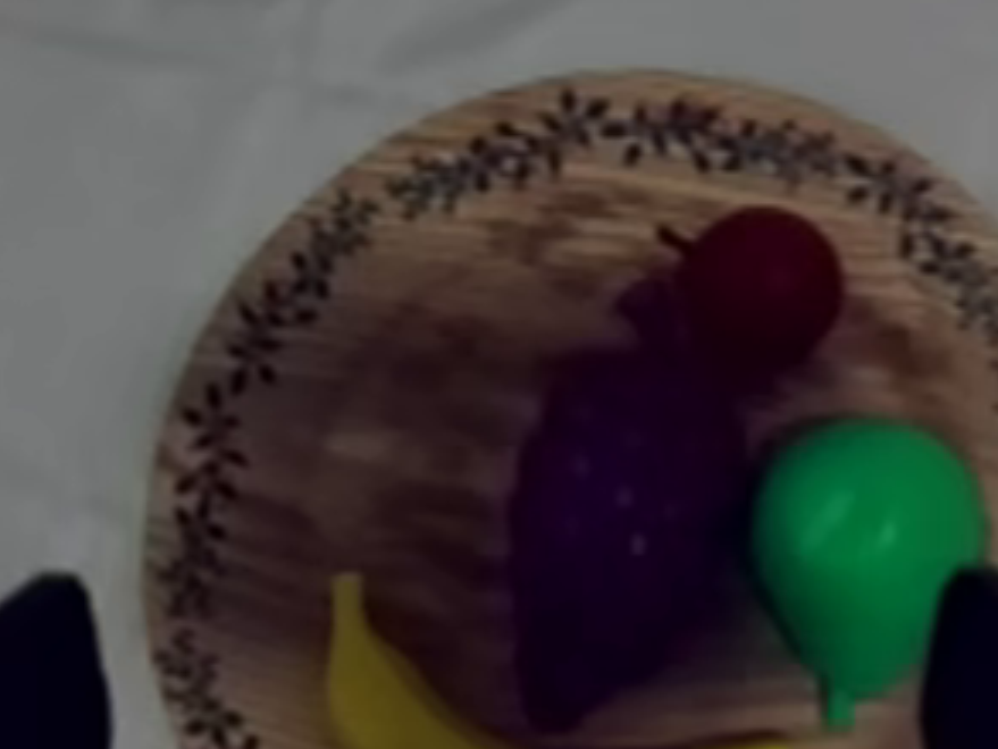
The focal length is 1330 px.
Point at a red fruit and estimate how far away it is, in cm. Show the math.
Position in the image: (761, 280)
Endpoints: (699, 348), (815, 233)
Size in pixels = √((815 - 699)² + (348 - 233)²) = 163 px
Actual size ≈ 4.8 cm
Depth = focal length · actual size / size in pixels = 1330 · 4.8 / 163 = 39.2 cm
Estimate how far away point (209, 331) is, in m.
0.425
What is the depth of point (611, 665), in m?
0.361
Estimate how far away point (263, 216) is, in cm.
44.0
